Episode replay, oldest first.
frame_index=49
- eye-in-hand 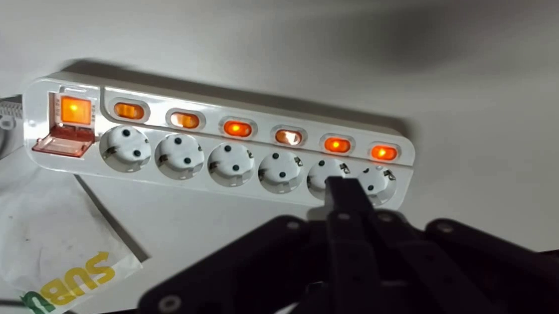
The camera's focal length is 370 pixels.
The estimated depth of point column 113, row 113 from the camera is 28.2 centimeters.
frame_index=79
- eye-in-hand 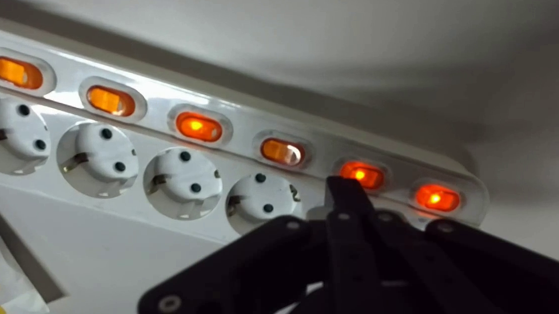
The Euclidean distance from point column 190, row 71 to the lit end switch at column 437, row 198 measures 14.6 centimeters.
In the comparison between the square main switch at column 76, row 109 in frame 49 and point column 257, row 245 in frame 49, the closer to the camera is point column 257, row 245 in frame 49.
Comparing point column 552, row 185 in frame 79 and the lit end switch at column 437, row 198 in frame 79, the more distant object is point column 552, row 185 in frame 79.
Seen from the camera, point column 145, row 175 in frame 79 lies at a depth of 18.4 centimeters.
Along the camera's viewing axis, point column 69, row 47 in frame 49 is 29.3 centimeters out.
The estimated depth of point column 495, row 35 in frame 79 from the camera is 19.1 centimeters.
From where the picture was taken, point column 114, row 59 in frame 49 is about 29.9 centimeters away.
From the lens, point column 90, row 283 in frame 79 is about 24.7 centimeters away.
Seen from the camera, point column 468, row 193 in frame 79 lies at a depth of 18.7 centimeters.
